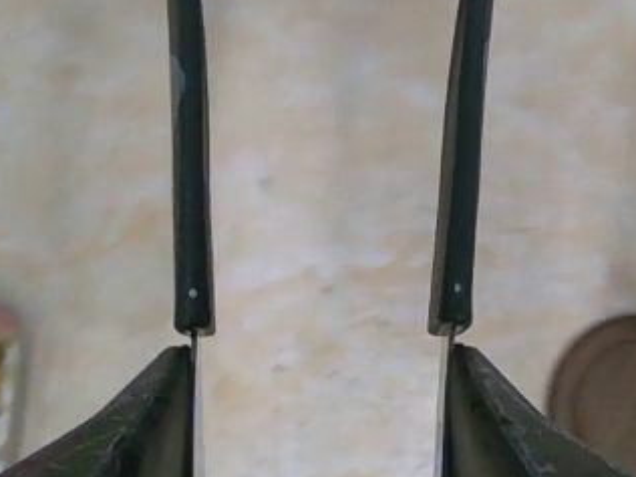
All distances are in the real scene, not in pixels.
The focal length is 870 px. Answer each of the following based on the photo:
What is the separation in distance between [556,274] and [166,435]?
0.32 metres

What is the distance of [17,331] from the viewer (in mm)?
380

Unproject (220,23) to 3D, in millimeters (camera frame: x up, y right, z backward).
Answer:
(99, -45, -404)

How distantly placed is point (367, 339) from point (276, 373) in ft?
0.14

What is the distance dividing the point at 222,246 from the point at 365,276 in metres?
0.07

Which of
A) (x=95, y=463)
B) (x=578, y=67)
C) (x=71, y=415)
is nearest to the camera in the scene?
(x=95, y=463)

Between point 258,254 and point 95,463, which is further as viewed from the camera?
point 258,254

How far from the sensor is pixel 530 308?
401 mm

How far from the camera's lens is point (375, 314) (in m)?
0.40

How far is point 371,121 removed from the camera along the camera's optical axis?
1.329 ft

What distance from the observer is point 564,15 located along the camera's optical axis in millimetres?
419

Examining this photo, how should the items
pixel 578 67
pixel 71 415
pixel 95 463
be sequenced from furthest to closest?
pixel 578 67
pixel 71 415
pixel 95 463

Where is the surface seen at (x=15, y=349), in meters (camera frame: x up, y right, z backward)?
(-0.046, -0.126, -0.367)

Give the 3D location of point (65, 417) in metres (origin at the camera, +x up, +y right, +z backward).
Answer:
(-0.077, -0.109, -0.379)

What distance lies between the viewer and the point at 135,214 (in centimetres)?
39.1

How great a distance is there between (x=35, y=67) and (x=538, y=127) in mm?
234

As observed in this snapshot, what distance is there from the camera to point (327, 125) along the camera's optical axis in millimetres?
403

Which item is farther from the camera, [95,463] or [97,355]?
[97,355]

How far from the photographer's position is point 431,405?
1.287 feet

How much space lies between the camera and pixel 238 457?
0.38m

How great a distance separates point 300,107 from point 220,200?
0.186 ft

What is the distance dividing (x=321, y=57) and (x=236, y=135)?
5.4 cm

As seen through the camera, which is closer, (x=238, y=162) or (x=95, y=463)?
(x=95, y=463)
